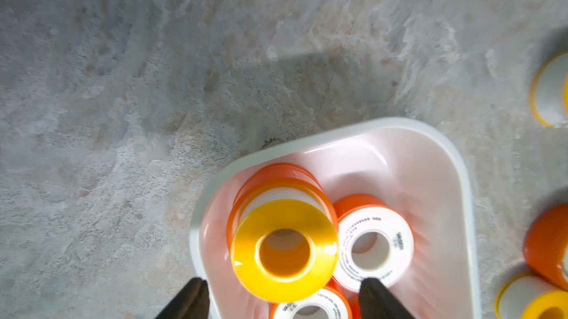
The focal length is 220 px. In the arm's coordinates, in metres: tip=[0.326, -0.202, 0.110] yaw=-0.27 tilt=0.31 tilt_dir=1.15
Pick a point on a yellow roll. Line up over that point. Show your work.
Yellow roll: at (269, 254)
Where the gripper would land: (281, 238)
Offset right in the picture ~ -0.008 m
Offset up in the picture ~ -0.005 m
Picture right, in the arm's axes = (cos(yaw), sin(yaw)) = (cos(-0.27), sin(-0.27)) = (0.964, -0.267)
Picture up, in the arm's axes = (-sin(yaw), cos(yaw)) = (0.267, 0.964)
Move = offset right * picture right + offset up * picture up = -0.008 * (0.964, -0.267) + (-0.005) * (0.267, 0.964) = (-0.009, -0.003) m
Target = tip + move = (0.326, -0.202) + (-0.009, -0.003) = (0.317, -0.205) m
Distance to move = sqrt((-0.009)**2 + (-0.003)**2) = 0.009 m
Lined up already (within 0.02 m)? 0.009 < 0.02, so yes
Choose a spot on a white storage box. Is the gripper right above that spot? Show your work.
White storage box: at (390, 158)
Where the gripper would land: (281, 238)
Offset right in the picture ~ 0.092 m
Offset up in the picture ~ 0.037 m
Picture right, in the arm's axes = (cos(yaw), sin(yaw)) = (cos(-0.27), sin(-0.27)) = (0.964, -0.267)
Picture up, in the arm's axes = (-sin(yaw), cos(yaw)) = (0.267, 0.964)
Move = offset right * picture right + offset up * picture up = 0.092 * (0.964, -0.267) + 0.037 * (0.267, 0.964) = (0.099, 0.011) m
Target = tip + move = (0.326, -0.202) + (0.099, 0.011) = (0.425, -0.191) m
Distance to move = sqrt(0.099**2 + 0.011**2) = 0.100 m
Lined up (within 0.02 m)? 0.100 >= 0.02, so no
